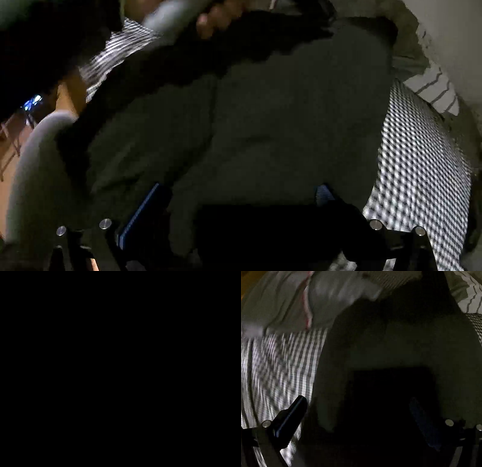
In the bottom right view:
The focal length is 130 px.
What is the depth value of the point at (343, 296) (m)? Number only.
0.26

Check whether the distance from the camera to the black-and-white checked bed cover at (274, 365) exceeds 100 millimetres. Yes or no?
yes

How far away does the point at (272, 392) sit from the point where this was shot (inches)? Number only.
8

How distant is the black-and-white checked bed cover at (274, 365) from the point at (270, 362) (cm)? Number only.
2

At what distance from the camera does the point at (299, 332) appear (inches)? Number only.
12

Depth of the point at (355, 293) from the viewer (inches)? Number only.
10

